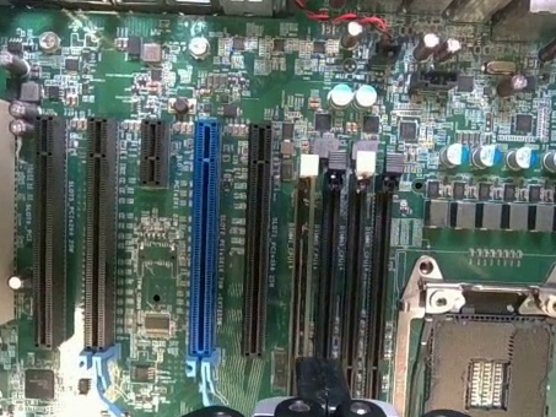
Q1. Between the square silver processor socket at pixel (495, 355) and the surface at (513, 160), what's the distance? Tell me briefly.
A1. About 3.1 in, straight-line.

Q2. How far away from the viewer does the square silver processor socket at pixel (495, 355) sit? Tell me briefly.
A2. It's roughly 7.5 in from the lens.

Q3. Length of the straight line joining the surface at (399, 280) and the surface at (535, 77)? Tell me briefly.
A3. About 3.8 in, straight-line.

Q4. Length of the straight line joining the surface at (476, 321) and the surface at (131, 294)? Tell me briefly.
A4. My estimate is 5.4 in.

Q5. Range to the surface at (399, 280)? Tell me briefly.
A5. About 7.5 in.

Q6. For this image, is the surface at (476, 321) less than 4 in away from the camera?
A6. No

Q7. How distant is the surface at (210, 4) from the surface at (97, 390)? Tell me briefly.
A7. I'd say 6.2 in.

